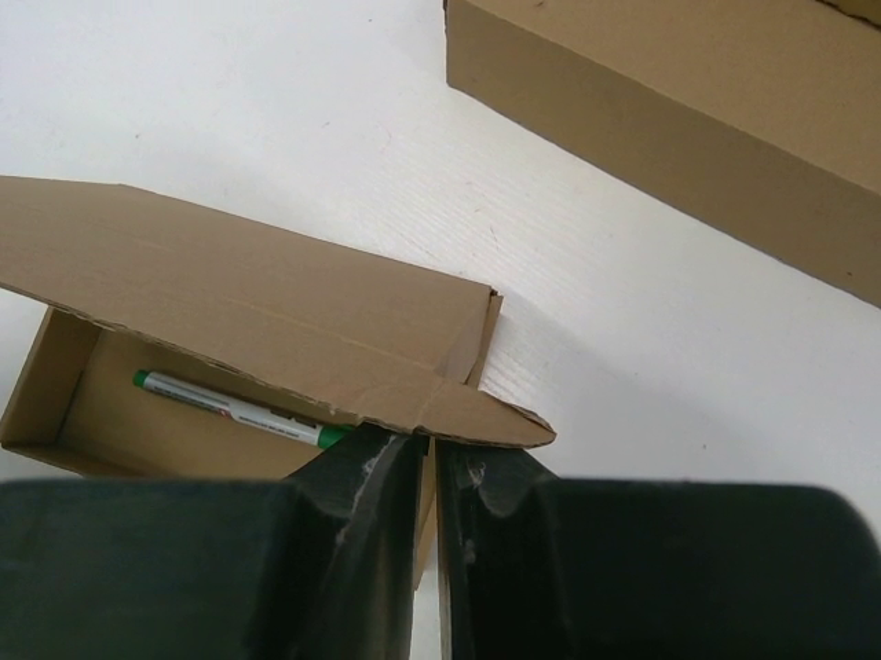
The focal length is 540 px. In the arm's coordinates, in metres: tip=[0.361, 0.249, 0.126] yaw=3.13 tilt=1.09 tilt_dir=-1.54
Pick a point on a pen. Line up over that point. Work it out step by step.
Pen: pixel (245, 413)
Going straight down, the gripper lands at: (449, 415)
Gap right in the image ≈ -0.099 m
Gap up in the image ≈ 0.000 m
Image right, in the arm's axes = (cos(yaw), sin(yaw)) = (cos(3.13), sin(3.13)) = (-1.000, 0.012)
Image up, in the arm's axes = (-sin(yaw), cos(yaw)) = (-0.012, -1.000)
Move = gap right * image right + gap up * image up = -0.099 * (-1.000, 0.012) + 0.000 * (-0.012, -1.000) = (0.099, -0.001) m
Goal = tip + move = (0.361, 0.249) + (0.099, -0.001) = (0.460, 0.248) m
Distance to move = sqrt(0.099^2 + (-0.001)^2) = 0.099 m
Lined up already (within 0.02 m)? 0.099 >= 0.02, so no
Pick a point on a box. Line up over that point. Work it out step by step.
Box: pixel (735, 110)
Going straight down, the gripper lands at: (449, 415)
Gap right in the image ≈ 0.121 m
Gap up in the image ≈ 0.120 m
Image right, in the arm's axes = (cos(yaw), sin(yaw)) = (cos(3.13), sin(3.13)) = (-1.000, 0.012)
Image up, in the arm's axes = (-sin(yaw), cos(yaw)) = (-0.012, -1.000)
Move = gap right * image right + gap up * image up = 0.121 * (-1.000, 0.012) + 0.120 * (-0.012, -1.000) = (-0.122, -0.119) m
Goal = tip + move = (0.361, 0.249) + (-0.122, -0.119) = (0.239, 0.130) m
Distance to move = sqrt((-0.122)^2 + (-0.119)^2) = 0.170 m
Lined up already (within 0.02 m)? 0.170 >= 0.02, so no
